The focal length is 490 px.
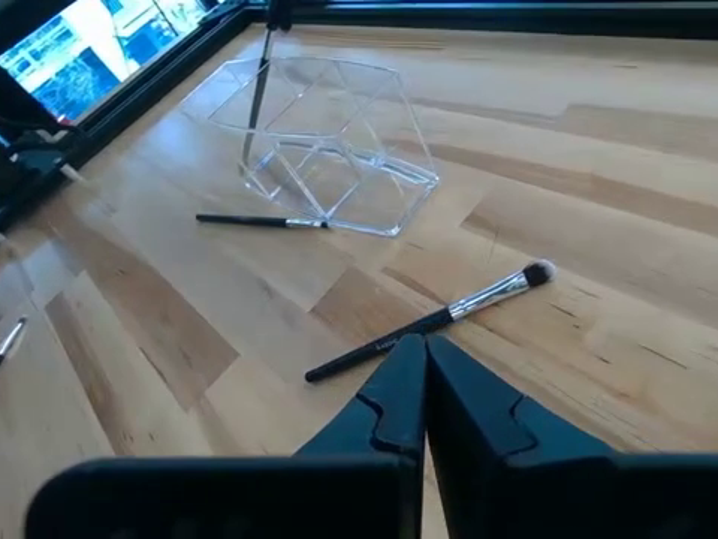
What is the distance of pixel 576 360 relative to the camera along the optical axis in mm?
200

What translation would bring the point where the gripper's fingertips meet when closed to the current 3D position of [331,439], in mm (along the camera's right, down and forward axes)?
(-20, 3, -47)

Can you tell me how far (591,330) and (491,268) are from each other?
0.061 metres

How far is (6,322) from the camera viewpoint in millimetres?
439

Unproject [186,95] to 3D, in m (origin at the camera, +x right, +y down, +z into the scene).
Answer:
(-0.212, -0.215, 0.606)

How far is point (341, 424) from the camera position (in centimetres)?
6.5

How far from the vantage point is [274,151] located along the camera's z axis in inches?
16.64

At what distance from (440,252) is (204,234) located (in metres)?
0.207

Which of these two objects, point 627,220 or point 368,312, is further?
point 368,312

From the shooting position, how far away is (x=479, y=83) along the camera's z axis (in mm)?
356

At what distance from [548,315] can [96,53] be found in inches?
106.62

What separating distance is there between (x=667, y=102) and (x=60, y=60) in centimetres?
262.2

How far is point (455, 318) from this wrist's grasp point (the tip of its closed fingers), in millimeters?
134

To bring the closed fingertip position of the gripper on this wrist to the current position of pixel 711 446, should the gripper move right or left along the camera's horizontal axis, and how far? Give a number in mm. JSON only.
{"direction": "right", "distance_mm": 106}

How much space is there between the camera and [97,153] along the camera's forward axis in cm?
61.1

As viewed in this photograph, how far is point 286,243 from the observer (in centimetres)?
33.6

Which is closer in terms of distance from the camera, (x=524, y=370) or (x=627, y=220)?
(x=524, y=370)

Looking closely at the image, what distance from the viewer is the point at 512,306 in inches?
9.05

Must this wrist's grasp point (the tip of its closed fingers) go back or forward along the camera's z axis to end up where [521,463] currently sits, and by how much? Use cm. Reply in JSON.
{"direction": "back", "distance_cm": 5.3}

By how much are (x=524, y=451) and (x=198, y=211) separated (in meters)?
0.397

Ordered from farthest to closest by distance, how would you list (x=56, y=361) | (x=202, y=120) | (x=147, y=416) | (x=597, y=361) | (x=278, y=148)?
(x=202, y=120)
(x=278, y=148)
(x=56, y=361)
(x=147, y=416)
(x=597, y=361)

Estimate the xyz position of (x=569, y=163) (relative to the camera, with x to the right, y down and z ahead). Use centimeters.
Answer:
(12.0, -6.0, 27.0)

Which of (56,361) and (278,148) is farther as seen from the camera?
(278,148)

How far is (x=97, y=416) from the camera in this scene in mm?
311

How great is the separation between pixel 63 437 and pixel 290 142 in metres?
0.273

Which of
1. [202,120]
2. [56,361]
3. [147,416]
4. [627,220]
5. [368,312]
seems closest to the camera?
[627,220]

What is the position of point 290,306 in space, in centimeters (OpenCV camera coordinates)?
(-4.1, 2.2, 29.6)
